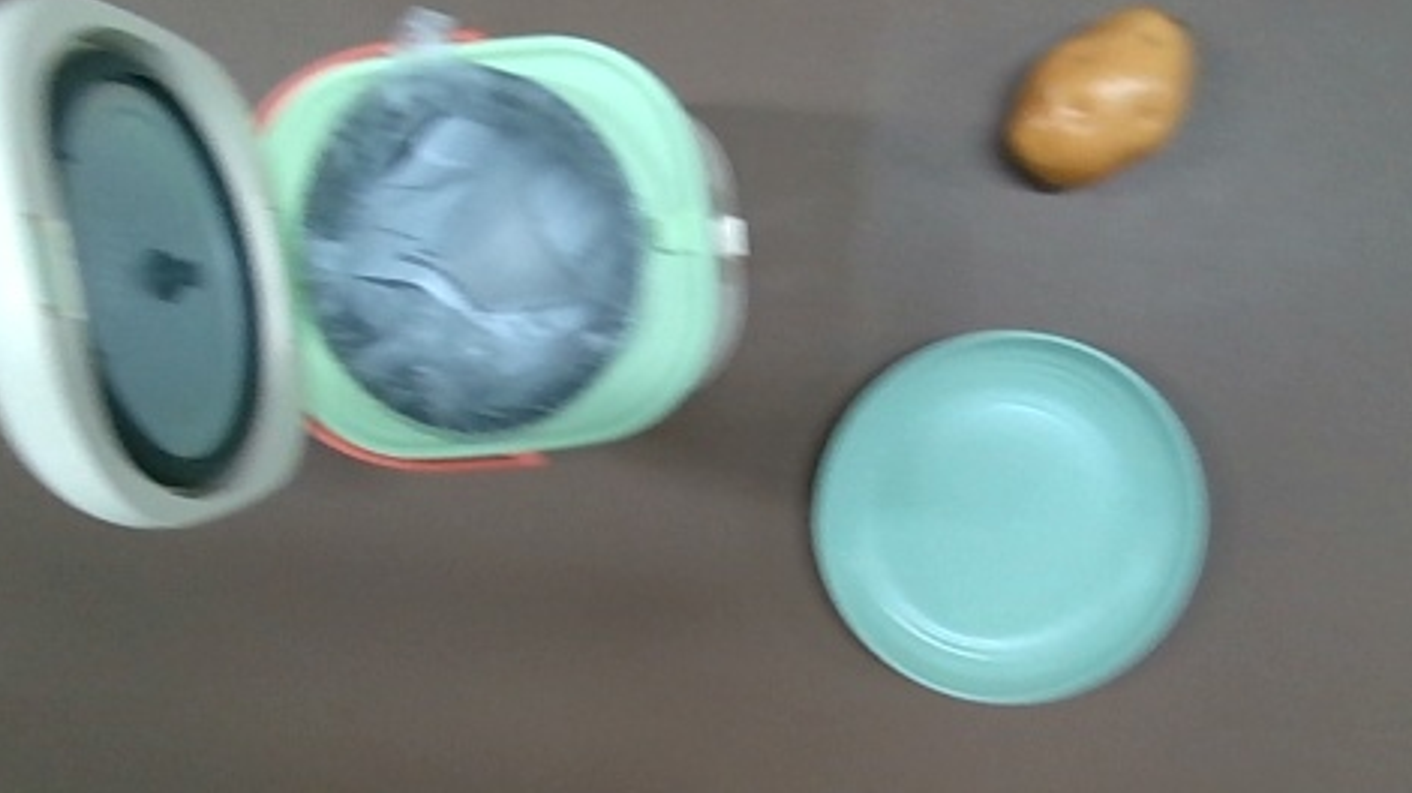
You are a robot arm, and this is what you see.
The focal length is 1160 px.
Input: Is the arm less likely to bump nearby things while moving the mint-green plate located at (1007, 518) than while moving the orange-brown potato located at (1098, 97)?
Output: no
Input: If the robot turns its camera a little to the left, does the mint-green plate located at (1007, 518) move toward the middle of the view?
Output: no
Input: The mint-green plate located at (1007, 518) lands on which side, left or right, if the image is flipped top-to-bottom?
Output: right
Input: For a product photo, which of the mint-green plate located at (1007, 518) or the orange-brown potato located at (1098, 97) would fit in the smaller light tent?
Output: the orange-brown potato
